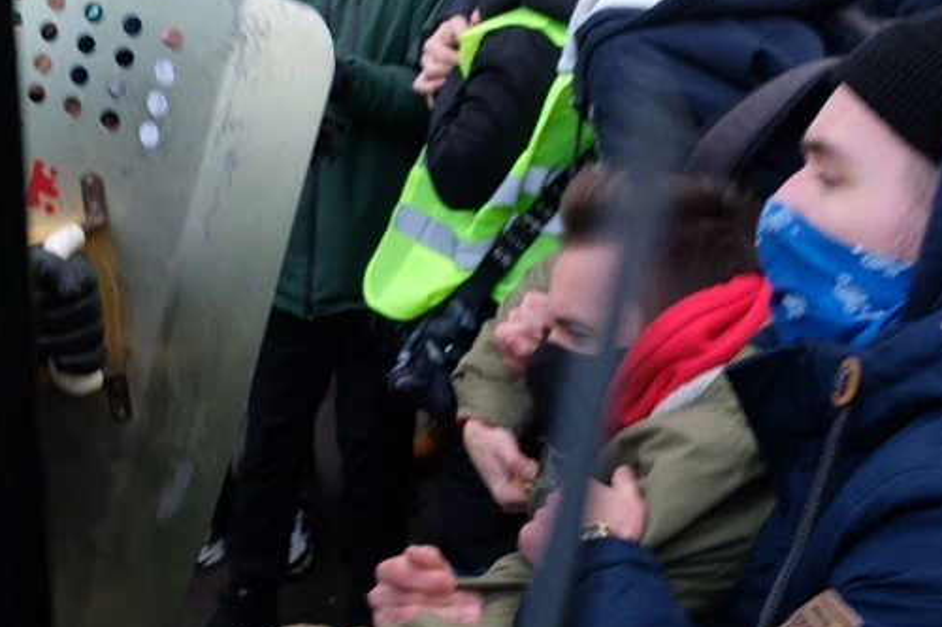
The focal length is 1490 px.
(1) How far from the camera would you say the riot shield at (161, 243) is? A rough figure will do.
Solution: Depth: 1.7 m.
(2) the camera and the red scarf at (686, 345) more than 1 m apart?
Solution: yes
(3) Estimate the distance that separates the riot shield at (161, 243) and the red scarf at (686, 345). A rough figure will do.
Solution: approx 0.6 m
